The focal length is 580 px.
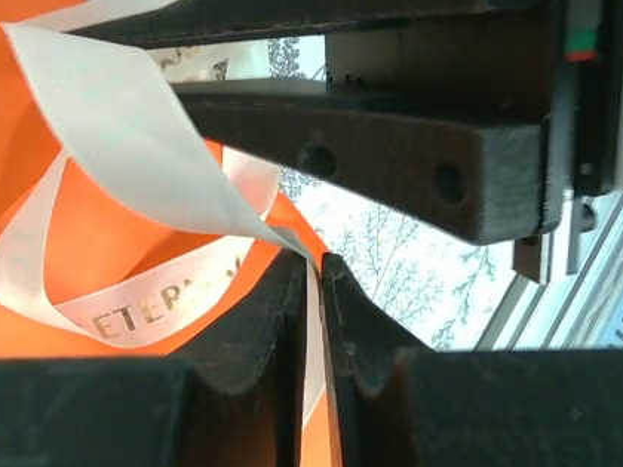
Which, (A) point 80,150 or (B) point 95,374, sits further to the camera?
(A) point 80,150

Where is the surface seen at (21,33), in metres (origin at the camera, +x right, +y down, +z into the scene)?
(-0.067, -0.046, 0.130)

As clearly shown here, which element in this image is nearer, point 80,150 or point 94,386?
point 94,386

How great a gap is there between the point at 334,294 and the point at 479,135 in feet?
0.128

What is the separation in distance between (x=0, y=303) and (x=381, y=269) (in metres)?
0.180

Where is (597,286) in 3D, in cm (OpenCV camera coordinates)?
(19.6, 3.6, 40.2)

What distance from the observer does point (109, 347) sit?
22.7 cm

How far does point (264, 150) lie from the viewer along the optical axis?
13.1 centimetres

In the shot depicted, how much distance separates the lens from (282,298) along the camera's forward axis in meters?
0.107

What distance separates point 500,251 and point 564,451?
1.091ft

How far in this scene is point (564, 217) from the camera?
0.363 feet

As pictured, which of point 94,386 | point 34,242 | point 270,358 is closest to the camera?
point 94,386

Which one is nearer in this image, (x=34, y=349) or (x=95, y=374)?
(x=95, y=374)

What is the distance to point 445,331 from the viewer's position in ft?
1.121

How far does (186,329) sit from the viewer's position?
24.1 centimetres

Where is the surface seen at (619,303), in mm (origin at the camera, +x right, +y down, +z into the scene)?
(219, 49, 417)

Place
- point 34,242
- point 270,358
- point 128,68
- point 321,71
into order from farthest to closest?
point 321,71 → point 34,242 → point 128,68 → point 270,358

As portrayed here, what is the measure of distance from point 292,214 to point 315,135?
144 mm

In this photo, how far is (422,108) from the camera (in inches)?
4.41

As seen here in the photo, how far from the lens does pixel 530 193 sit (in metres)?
0.100

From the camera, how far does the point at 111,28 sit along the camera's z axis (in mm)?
138
